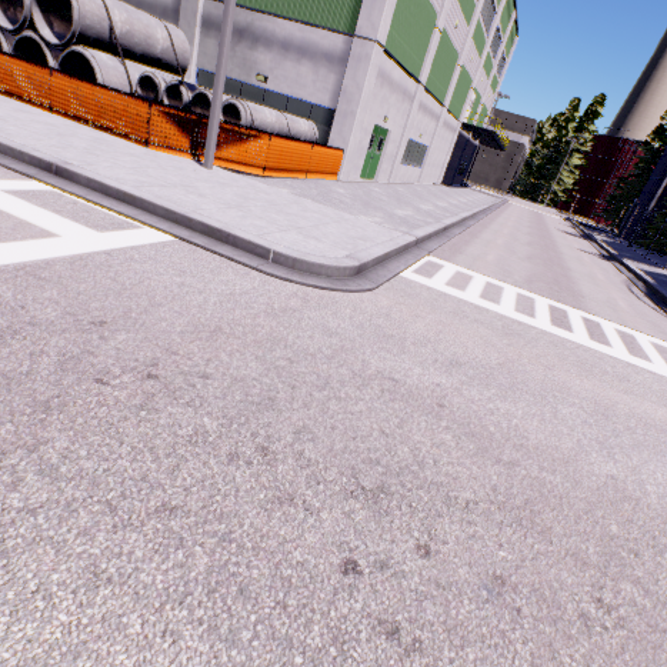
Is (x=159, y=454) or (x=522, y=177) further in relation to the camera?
(x=522, y=177)

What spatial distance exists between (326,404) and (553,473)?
2.06m

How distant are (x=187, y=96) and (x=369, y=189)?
864 cm

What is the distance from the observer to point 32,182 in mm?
7576

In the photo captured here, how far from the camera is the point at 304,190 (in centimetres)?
1487

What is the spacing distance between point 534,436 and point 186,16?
23134 mm

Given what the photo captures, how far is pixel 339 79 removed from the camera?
1907 centimetres

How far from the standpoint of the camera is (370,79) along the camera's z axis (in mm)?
18770

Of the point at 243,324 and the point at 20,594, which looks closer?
the point at 20,594

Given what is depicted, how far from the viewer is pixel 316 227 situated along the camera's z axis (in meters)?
9.18

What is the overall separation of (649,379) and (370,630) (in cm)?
693

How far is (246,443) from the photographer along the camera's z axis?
316cm

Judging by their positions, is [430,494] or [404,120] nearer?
[430,494]

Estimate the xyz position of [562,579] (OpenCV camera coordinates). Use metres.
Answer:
(1.45, 1.56, 2.78)

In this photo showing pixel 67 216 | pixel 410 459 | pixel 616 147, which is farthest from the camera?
pixel 616 147

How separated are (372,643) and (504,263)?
12.8 meters

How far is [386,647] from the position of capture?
208cm

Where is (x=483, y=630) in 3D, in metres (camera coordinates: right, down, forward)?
(0.79, 1.57, 2.30)

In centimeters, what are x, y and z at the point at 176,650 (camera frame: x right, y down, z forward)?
(-66, 134, 184)

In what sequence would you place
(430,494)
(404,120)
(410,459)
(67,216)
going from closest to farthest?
1. (430,494)
2. (410,459)
3. (67,216)
4. (404,120)

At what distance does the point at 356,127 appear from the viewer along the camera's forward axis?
1931 cm

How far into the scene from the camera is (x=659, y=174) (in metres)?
44.9

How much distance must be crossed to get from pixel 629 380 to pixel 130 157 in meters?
10.7
